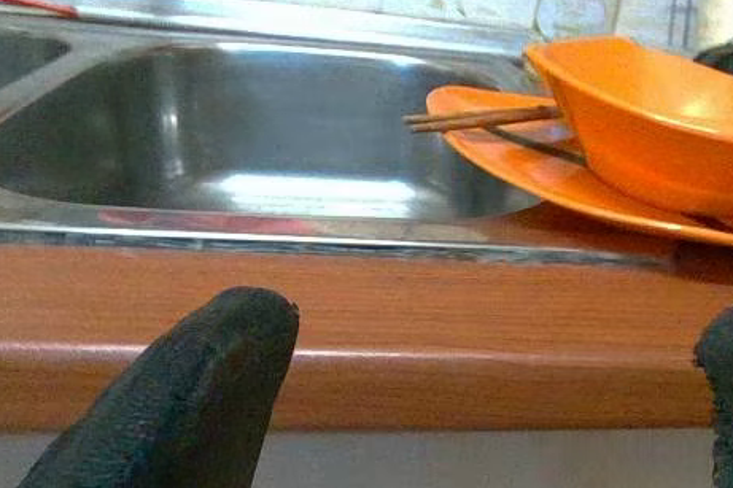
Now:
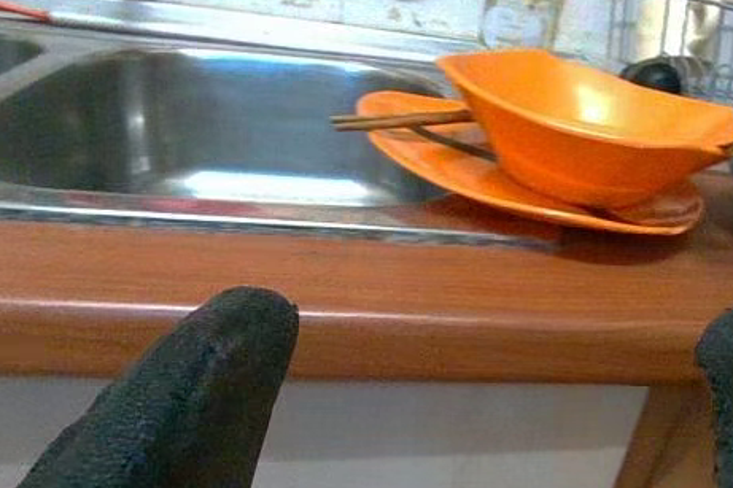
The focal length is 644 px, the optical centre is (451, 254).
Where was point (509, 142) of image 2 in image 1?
[608, 142]
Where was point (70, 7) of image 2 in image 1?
[97, 1]
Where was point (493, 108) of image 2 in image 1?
[594, 104]
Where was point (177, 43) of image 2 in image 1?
[210, 38]
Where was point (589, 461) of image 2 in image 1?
out of view
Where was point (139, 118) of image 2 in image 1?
[173, 118]
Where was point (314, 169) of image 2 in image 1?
[355, 169]
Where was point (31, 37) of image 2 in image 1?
[56, 34]
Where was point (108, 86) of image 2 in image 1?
[140, 85]
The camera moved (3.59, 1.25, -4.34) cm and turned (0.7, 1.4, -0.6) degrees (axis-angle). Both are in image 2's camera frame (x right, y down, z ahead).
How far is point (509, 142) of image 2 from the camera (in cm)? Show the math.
Same point in image 1: (608, 142)
Lens distortion: small
With the camera's turn undone = (608, 142) rotated by (-0.7, -1.4, 0.6) degrees = (592, 152)
Shift in x = 592 - 509 = 83 px
Pixels from centre = 592 - 451 = 141 px
Depth = (focal length * move right - pixels from centre * move ahead) / shift = (644 * 3.59 - 141 * (-4.34)) / 83 = (2311.96 - (-611.94)) / 83 = 2923.9 / 83 = 35.2 cm
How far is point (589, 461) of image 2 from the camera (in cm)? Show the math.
Same point in image 1: out of view, so can't triangulate
Estimated depth: about 35.0 cm
